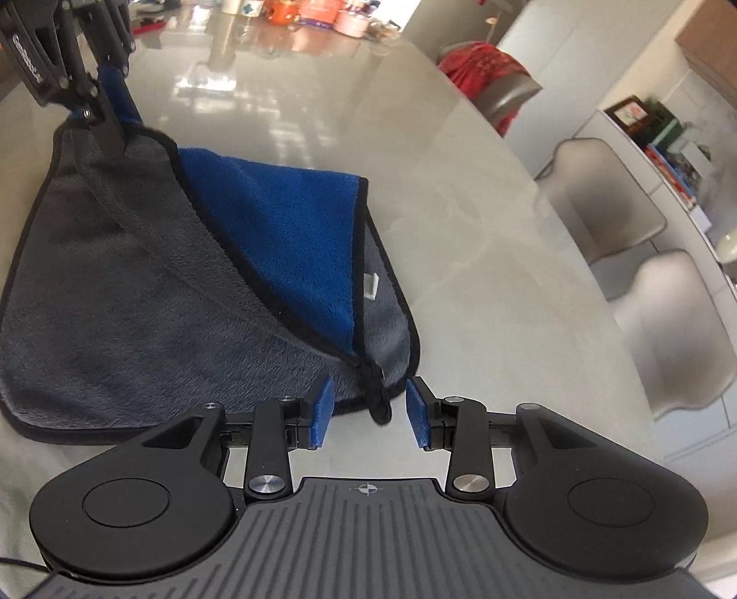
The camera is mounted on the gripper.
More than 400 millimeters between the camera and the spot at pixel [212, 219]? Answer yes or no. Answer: no
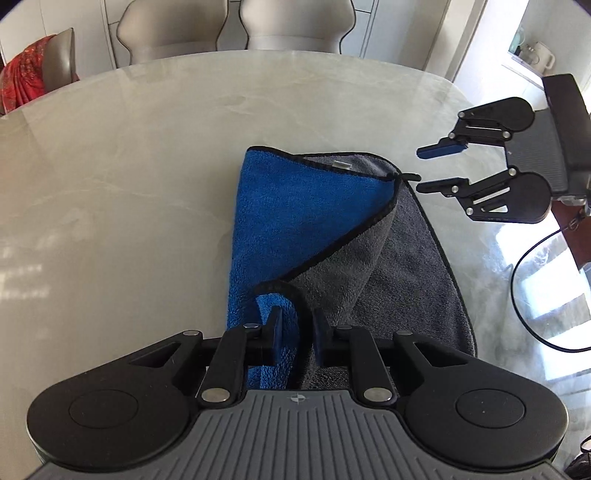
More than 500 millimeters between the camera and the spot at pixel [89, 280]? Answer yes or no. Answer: no
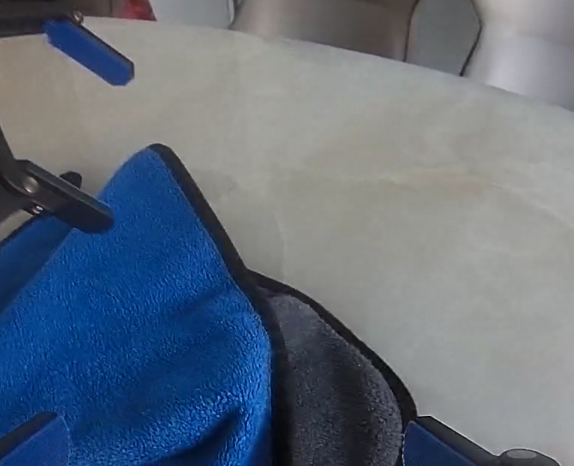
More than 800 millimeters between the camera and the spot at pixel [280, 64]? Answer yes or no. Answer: no
